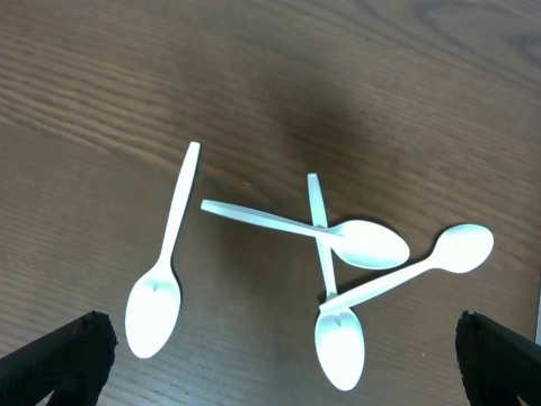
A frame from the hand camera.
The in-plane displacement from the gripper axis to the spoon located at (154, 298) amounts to 9.1 cm left and 10.6 cm down.
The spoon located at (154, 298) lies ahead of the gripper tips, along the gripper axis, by 13.7 cm.
